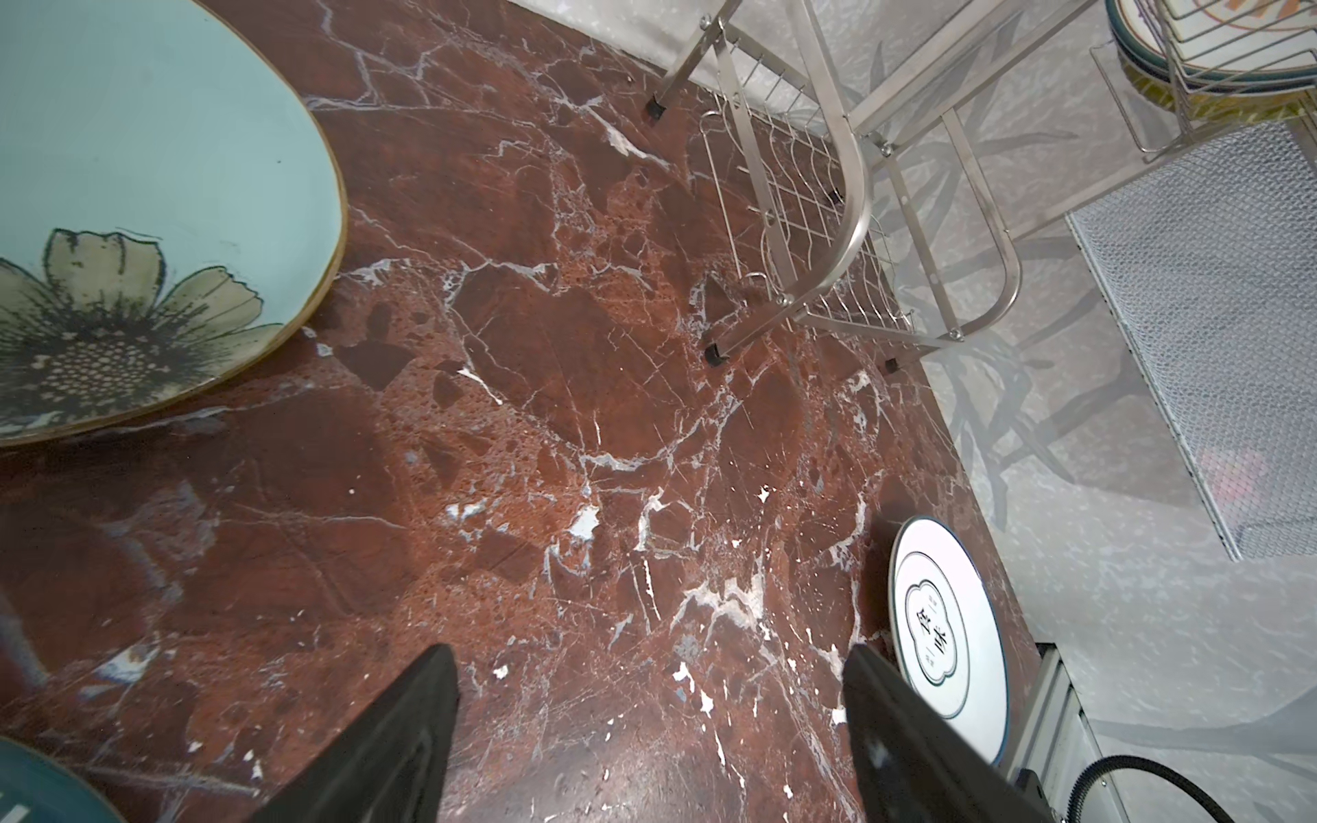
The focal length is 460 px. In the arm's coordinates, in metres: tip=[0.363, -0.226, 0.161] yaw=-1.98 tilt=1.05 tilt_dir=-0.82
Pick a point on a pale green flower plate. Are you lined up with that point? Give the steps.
Pale green flower plate: at (175, 204)
Going straight down, the gripper lands at: (452, 664)
Offset right in the picture: about -0.140 m
Offset up in the picture: about 0.157 m
Picture right, in the arm's axes = (cos(yaw), sin(yaw)) = (cos(-1.98), sin(-1.98)) = (-0.398, -0.917)
Picture up, in the arm's axes = (-sin(yaw), cos(yaw)) = (0.917, -0.398)
Move = offset right * picture right + offset up * picture up = -0.140 * (-0.398, -0.917) + 0.157 * (0.917, -0.398) = (0.200, 0.066) m
Target = tip + move = (0.363, -0.226) + (0.200, 0.066) = (0.563, -0.160) m
Length of the move = sqrt(0.200^2 + 0.066^2) = 0.211 m
Lined up (within 0.02 m)? 0.211 >= 0.02, so no
